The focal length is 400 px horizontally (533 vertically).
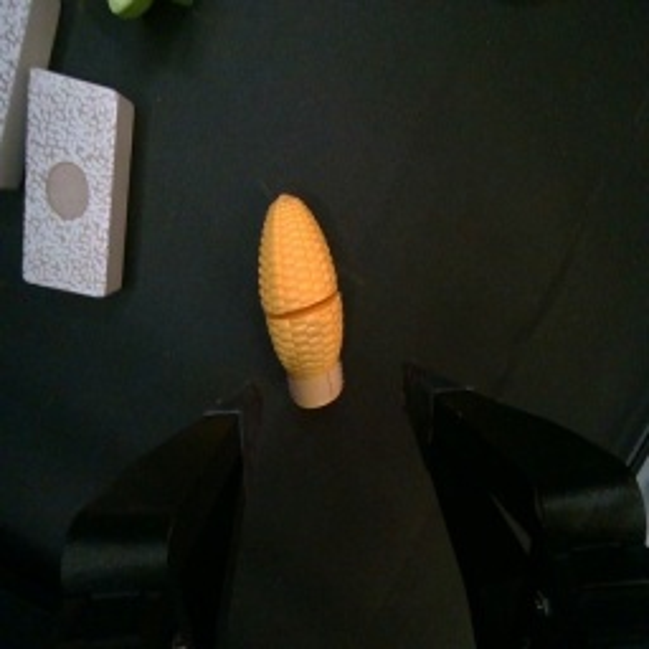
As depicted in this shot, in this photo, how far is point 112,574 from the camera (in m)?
0.069

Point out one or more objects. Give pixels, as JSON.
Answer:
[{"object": "corn", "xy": [302, 292]}]

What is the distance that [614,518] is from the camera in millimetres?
72

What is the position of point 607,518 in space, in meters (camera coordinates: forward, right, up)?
(0.072, 0.051, -0.026)

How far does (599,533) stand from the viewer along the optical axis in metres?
0.072

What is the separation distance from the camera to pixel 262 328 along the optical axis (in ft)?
0.724

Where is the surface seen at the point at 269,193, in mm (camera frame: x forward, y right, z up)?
(209, -29, 53)

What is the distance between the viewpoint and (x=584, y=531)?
71 millimetres

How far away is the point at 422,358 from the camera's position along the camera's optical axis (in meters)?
0.231

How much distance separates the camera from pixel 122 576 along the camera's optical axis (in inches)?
2.71

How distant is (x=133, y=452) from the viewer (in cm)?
22.6
